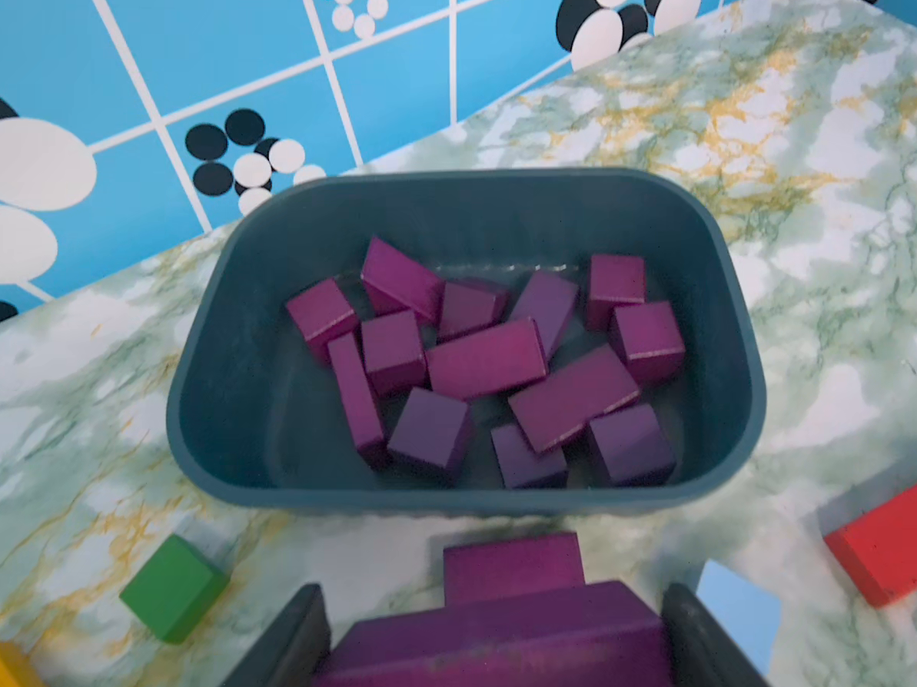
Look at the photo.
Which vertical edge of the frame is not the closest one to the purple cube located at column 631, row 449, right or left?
left

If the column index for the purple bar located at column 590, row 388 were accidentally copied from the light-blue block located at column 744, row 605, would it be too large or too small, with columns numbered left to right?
too large

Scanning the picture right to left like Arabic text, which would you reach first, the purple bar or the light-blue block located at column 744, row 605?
the light-blue block

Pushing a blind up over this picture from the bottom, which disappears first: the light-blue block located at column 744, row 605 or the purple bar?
the light-blue block

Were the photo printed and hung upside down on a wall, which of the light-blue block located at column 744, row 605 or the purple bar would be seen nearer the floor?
the purple bar

